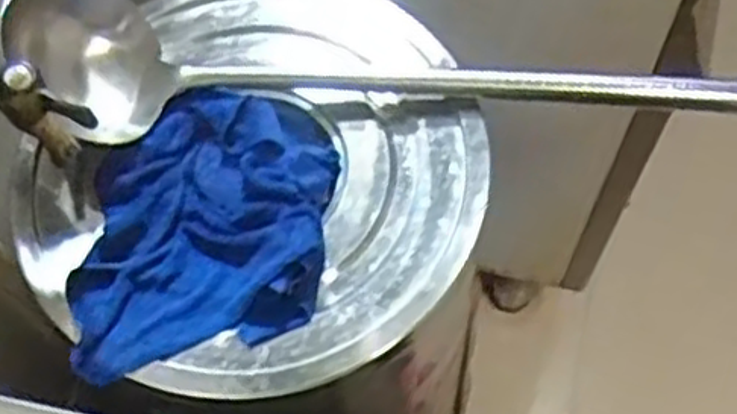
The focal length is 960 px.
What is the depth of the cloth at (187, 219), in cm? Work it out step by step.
Endpoints: (200, 89), (198, 347)
Physical span ≈ 17.1 cm
Span in pixels = sqrt((200 - 198)^2 + (347 - 89)^2) = 258 px
Distance = focal length * physical span / span in pixels = 960 * 17.1 / 258 = 63.6 cm
